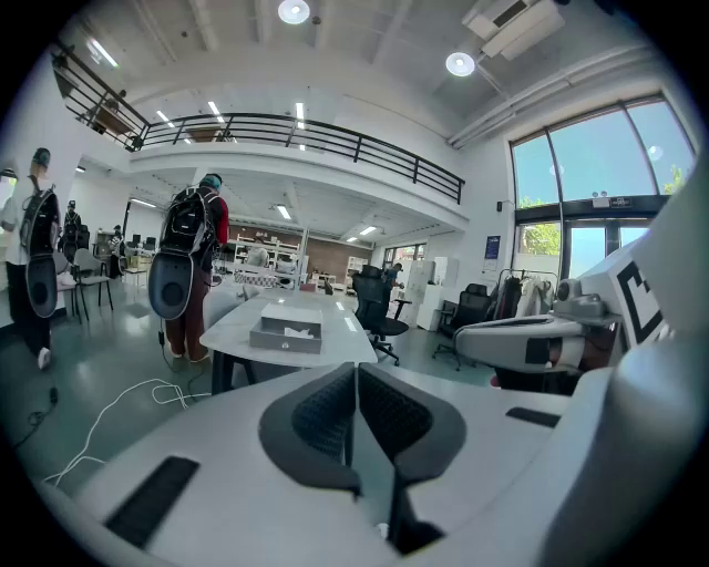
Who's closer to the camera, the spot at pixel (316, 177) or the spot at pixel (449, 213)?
the spot at pixel (316, 177)

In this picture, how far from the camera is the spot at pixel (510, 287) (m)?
approx. 2.08 m

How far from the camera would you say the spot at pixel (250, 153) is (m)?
approx. 2.08 m

